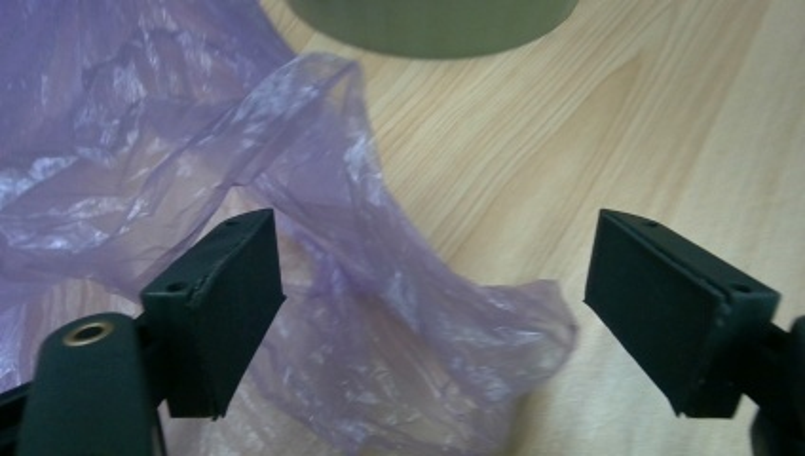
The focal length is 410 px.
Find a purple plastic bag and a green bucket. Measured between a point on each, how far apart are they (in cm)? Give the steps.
Purple plastic bag: pixel (169, 114), depth ≈ 15.8 cm
Green bucket: pixel (431, 29), depth ≈ 16.8 cm
Difference across the image ≈ 10.9 cm
Depth difference = 16.8 − 15.8 = 1.0 cm
Distance = √(difference across the image² + depth difference²) = √(10.9² + 1.0²) = 10.9 cm
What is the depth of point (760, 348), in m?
0.066
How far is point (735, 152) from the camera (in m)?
0.154
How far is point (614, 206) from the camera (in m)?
0.142
